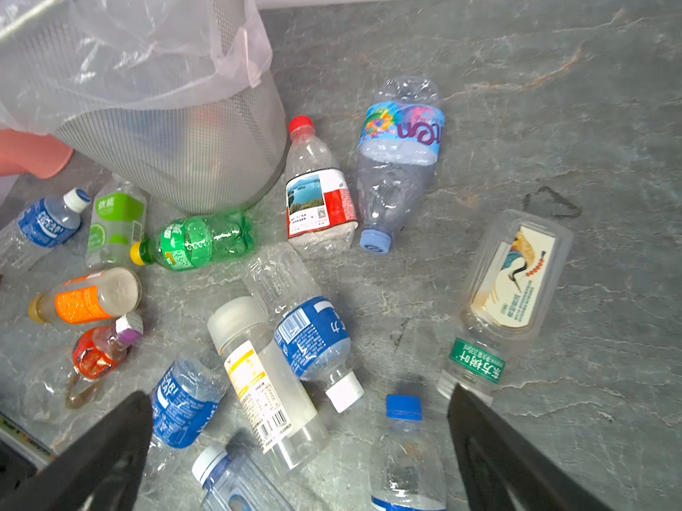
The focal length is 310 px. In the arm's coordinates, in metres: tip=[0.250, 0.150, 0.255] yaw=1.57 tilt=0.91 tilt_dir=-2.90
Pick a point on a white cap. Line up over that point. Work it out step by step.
White cap: pixel (346, 390)
Spot straight below the gripper: (370, 390)
Error right in the image ≈ -0.017 m
Error up in the image ≈ 0.001 m
Image right, in the arm's axes = (cos(yaw), sin(yaw)) = (cos(1.57), sin(1.57)) = (0.001, 1.000)
Image up, in the arm's axes = (-sin(yaw), cos(yaw)) = (-1.000, 0.001)
Move = error right × image right + error up × image up = -0.017 × (0.001, 1.000) + 0.001 × (-1.000, 0.001) = (-0.001, -0.017) m
Goal = tip + move = (0.250, 0.150) + (-0.001, -0.017) = (0.249, 0.133) m
Length of the move = √((-0.001)² + (-0.017)²) = 0.017 m
Lined up already (within 0.02 m)? 0.017 < 0.02, so yes
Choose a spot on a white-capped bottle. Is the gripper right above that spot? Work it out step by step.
White-capped bottle: pixel (281, 411)
Spot straight below the gripper: (370, 390)
Error right in the image ≈ -0.073 m
Error up in the image ≈ -0.016 m
Image right, in the arm's axes = (cos(yaw), sin(yaw)) = (cos(1.57), sin(1.57)) = (0.001, 1.000)
Image up, in the arm's axes = (-sin(yaw), cos(yaw)) = (-1.000, 0.001)
Move = error right × image right + error up × image up = -0.073 × (0.001, 1.000) + (-0.016) × (-1.000, 0.001) = (0.016, -0.073) m
Goal = tip + move = (0.250, 0.150) + (0.016, -0.073) = (0.266, 0.077) m
Length of the move = √(0.016² + (-0.073)²) = 0.075 m
Lined up (within 0.02 m)? 0.075 ≥ 0.02, so no
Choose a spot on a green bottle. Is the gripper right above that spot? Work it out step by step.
Green bottle: pixel (198, 241)
Spot straight below the gripper: (370, 390)
Error right in the image ≈ -0.182 m
Error up in the image ≈ 0.145 m
Image right, in the arm's axes = (cos(yaw), sin(yaw)) = (cos(1.57), sin(1.57)) = (0.001, 1.000)
Image up, in the arm's axes = (-sin(yaw), cos(yaw)) = (-1.000, 0.001)
Move = error right × image right + error up × image up = -0.182 × (0.001, 1.000) + 0.145 × (-1.000, 0.001) = (-0.145, -0.182) m
Goal = tip + move = (0.250, 0.150) + (-0.145, -0.182) = (0.105, -0.032) m
Length of the move = √((-0.145)² + (-0.182)²) = 0.233 m
Lined up (within 0.02 m)? 0.233 ≥ 0.02, so no
